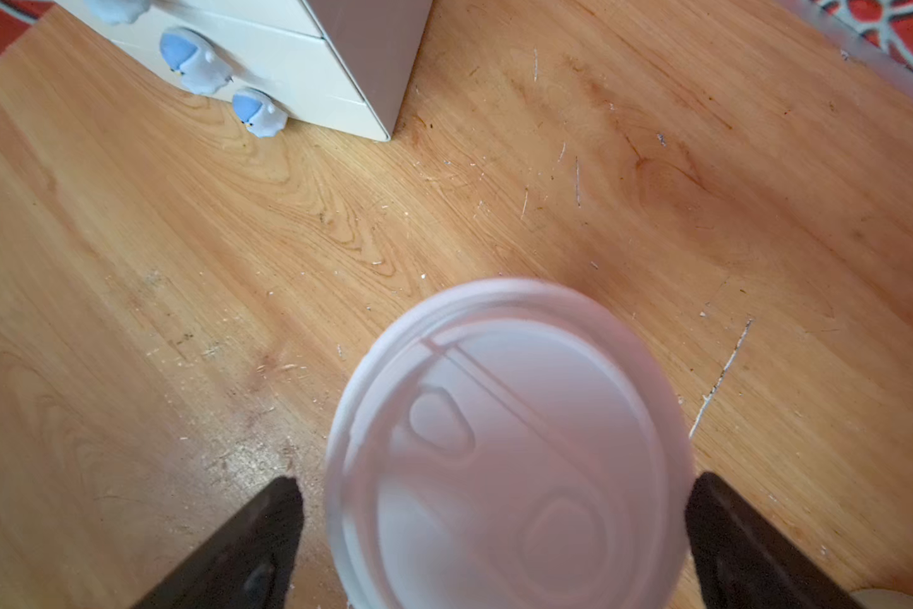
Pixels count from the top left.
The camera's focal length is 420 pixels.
Homework: in the wrist camera image, how far above or below the gripper axis is the white dome lid located at 509,457? Round it. Don't use digits. Answer: One centimetre up.
distance camera the white dome lid located at 509,457
Round it. Don't use digits. Answer: Nine centimetres.
